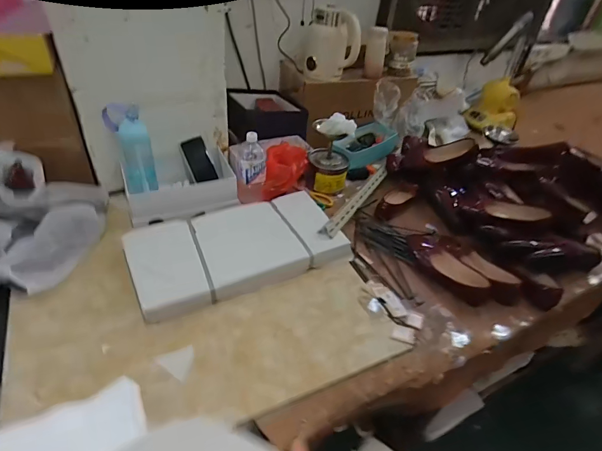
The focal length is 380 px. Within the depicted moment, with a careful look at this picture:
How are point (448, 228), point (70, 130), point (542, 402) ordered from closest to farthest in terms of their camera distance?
point (70, 130), point (448, 228), point (542, 402)

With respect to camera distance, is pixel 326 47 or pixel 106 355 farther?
pixel 326 47

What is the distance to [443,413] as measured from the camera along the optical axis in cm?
140.5

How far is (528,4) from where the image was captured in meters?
1.542

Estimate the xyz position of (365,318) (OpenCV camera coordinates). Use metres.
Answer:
(0.157, 0.227, 0.919)

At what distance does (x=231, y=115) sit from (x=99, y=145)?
482 mm

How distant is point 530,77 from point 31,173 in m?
2.325

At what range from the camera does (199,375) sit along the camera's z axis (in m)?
0.762

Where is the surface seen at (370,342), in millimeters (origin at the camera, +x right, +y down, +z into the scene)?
(163, 272, 878)

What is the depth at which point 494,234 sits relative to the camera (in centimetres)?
113.2

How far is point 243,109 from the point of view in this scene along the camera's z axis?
4.367 feet

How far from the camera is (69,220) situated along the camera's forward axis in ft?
3.221

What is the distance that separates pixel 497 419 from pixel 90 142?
184.2 cm

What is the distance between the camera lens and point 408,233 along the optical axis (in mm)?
1213

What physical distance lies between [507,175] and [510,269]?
28.4 centimetres

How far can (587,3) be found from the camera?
207.5 centimetres

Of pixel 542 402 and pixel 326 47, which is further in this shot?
pixel 542 402

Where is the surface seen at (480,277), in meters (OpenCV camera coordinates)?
(0.483, 0.141, 1.013)

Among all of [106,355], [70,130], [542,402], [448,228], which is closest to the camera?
[106,355]

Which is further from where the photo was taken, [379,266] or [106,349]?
[379,266]

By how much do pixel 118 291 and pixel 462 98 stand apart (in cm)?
161.6

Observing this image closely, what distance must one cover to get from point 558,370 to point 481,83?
1305 millimetres

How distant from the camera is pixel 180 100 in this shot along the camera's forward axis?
1.060 m
